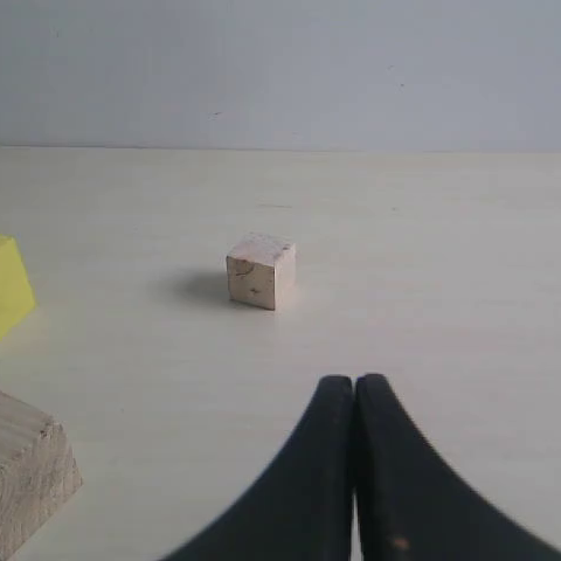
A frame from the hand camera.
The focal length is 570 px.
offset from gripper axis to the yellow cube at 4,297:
9.2 inches to the left / 3.6 inches down
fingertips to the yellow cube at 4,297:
14.5 inches
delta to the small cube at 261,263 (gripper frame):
2.4 inches to the left / 3.0 inches down / 11.4 inches forward
